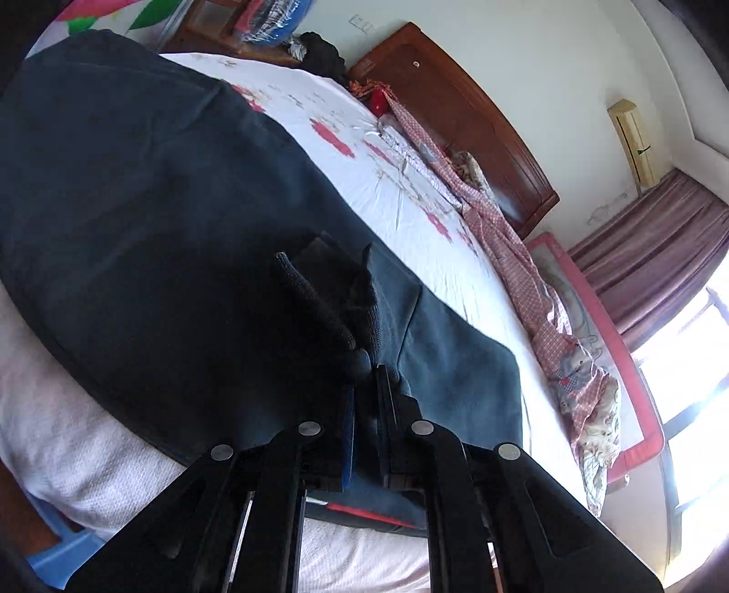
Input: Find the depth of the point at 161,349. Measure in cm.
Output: approximately 8.9 centimetres
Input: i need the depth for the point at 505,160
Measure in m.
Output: approximately 1.663 metres
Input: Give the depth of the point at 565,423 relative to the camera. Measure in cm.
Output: approximately 58.6 centimetres
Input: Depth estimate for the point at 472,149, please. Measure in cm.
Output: approximately 163.6 centimetres
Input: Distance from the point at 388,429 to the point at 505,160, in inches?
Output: approximately 85.8 inches
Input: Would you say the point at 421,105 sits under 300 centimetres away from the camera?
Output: yes
